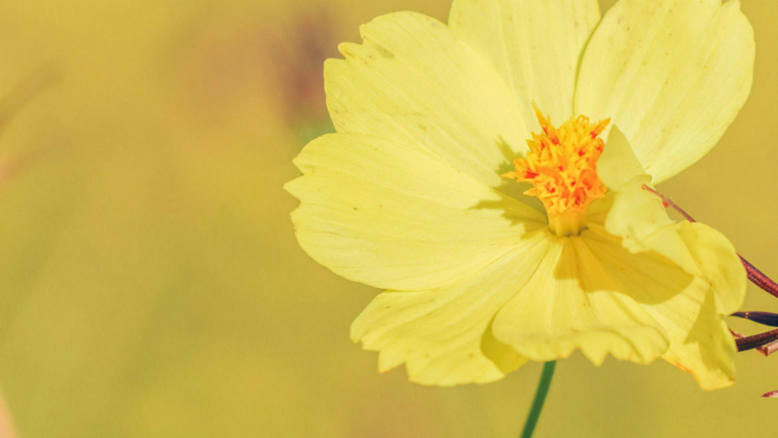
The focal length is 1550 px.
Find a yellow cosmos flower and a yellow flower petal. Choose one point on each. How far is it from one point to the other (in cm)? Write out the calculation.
Yellow cosmos flower: pixel (532, 173), depth ≈ 17.9 cm
Yellow flower petal: pixel (400, 214), depth ≈ 17.4 cm
Difference across the image ≈ 1.6 cm
Depth difference = 17.9 - 17.4 = 0.5 cm
Total distance = √(difference across the image² + depth difference²) = √(1.6² + 0.5²) = 1.7 cm
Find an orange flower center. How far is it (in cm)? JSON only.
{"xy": [564, 169], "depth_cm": 17.5}
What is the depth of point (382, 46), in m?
0.178
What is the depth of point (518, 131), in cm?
19.1
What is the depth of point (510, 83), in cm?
18.9
